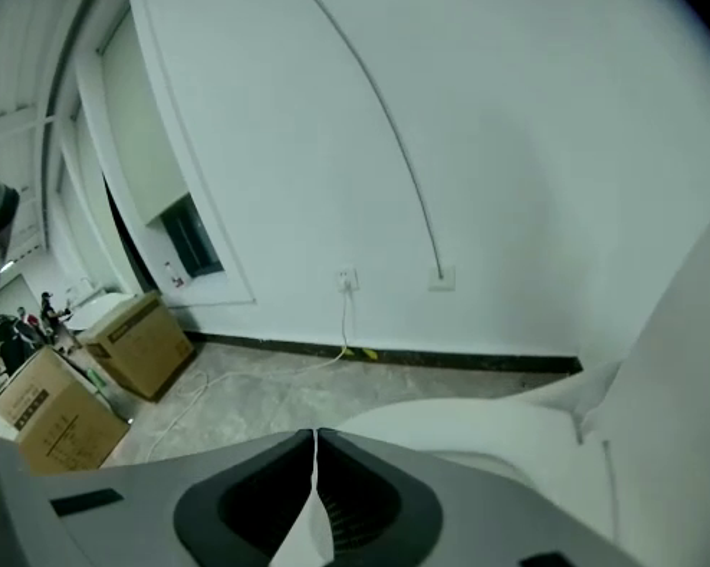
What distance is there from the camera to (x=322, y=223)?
0.768m

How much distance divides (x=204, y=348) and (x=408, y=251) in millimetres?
1489

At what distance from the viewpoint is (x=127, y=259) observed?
105.7 centimetres

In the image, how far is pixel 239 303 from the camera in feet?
3.581

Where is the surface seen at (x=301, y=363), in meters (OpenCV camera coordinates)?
(-0.274, 0.417, 1.047)

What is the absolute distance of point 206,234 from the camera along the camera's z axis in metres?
1.315

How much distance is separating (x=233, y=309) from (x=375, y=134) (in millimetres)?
1106

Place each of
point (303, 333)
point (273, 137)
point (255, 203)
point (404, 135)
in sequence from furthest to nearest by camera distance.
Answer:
point (303, 333) → point (255, 203) → point (273, 137) → point (404, 135)

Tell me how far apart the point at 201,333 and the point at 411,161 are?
1.674m

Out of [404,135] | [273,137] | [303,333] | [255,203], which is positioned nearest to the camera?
[404,135]

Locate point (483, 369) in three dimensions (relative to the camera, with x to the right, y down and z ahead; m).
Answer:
(0.552, 0.342, 0.825)

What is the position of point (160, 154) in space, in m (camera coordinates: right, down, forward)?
(-0.956, -0.722, 0.790)

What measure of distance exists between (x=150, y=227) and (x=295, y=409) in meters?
1.487

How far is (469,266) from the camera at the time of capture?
27.48 inches

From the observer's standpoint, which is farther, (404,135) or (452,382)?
(452,382)

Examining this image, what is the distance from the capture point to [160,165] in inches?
32.41

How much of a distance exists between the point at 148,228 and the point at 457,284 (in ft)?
5.823

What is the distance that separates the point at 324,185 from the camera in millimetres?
703

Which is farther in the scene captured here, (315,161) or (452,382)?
(452,382)

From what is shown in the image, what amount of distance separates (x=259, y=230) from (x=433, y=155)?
2.234 feet

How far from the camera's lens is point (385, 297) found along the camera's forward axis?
842 mm

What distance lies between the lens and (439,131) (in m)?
0.546

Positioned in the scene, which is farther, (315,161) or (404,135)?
(315,161)
